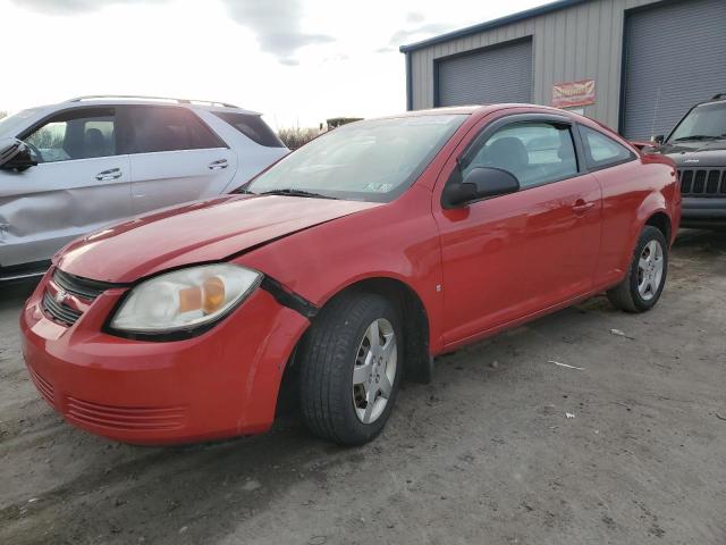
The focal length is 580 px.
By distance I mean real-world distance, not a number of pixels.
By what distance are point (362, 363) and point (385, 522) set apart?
2.20ft

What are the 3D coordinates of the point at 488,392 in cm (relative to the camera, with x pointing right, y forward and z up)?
(68, 314, -65)

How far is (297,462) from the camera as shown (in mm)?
2461

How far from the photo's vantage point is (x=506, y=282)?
3145 mm

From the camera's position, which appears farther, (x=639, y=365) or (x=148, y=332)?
(x=639, y=365)

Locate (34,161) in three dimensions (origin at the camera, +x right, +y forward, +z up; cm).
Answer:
(-272, 479, 91)

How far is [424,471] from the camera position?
2385 millimetres

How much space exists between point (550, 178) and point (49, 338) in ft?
9.15

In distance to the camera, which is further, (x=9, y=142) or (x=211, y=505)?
(x=9, y=142)

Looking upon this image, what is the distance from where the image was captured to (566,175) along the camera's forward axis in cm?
363

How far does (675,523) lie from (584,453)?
0.49m

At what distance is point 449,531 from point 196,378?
3.39ft

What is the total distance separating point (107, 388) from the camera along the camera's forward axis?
201 centimetres

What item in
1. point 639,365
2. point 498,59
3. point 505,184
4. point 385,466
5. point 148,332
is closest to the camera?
point 148,332

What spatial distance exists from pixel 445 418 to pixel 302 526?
1022 millimetres

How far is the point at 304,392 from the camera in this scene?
236 centimetres

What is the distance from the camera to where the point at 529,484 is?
229cm

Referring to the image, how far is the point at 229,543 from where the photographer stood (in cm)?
198

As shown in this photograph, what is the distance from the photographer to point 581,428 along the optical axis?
2.72 m

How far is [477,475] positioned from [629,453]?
2.30ft

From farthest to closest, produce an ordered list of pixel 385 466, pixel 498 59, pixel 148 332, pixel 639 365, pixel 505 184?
pixel 498 59, pixel 639 365, pixel 505 184, pixel 385 466, pixel 148 332

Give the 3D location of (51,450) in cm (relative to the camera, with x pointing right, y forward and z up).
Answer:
(-141, 262, -80)

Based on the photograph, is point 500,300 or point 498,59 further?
point 498,59
